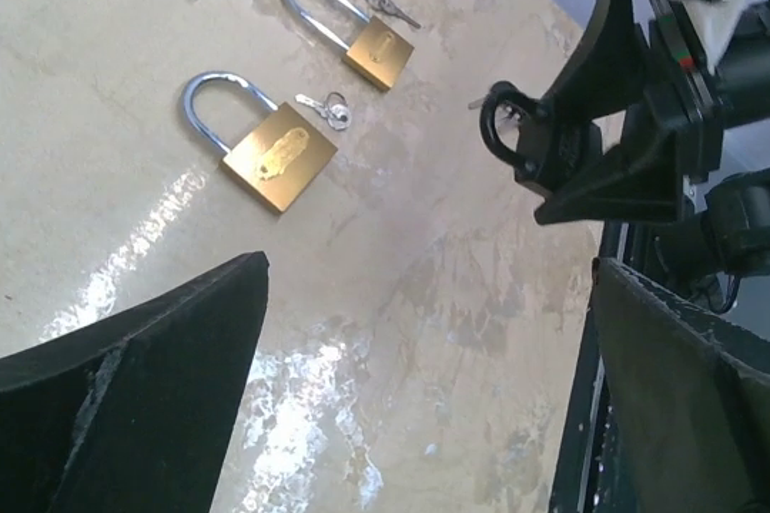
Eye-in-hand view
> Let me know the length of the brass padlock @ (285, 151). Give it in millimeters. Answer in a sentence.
The longest side of the brass padlock @ (285, 151) is approximately 100 millimeters.
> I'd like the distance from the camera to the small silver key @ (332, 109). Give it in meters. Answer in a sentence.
The small silver key @ (332, 109) lies at roughly 0.423 meters from the camera.
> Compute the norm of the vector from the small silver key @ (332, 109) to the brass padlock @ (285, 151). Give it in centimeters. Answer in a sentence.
The estimated distance from the brass padlock @ (285, 151) to the small silver key @ (332, 109) is 6.6 centimeters.
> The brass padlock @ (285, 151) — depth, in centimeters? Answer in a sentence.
The brass padlock @ (285, 151) appears at a camera distance of 37.0 centimeters.
